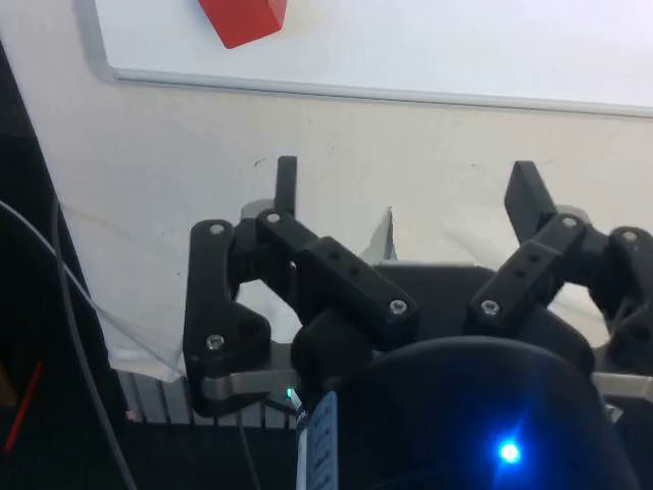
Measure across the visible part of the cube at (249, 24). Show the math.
Real span ~ 5.4 cm
Edges: (212, 24), (283, 24)
Span in the image = 283 - 212 = 71 px
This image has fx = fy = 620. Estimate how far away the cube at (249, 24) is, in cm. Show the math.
Distance from the camera = focal length * real span / span in the image = 620 * 5.4 / 71 = 47.2 cm
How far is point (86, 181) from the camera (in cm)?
68.0
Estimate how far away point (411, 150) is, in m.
0.64
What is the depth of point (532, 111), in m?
0.60
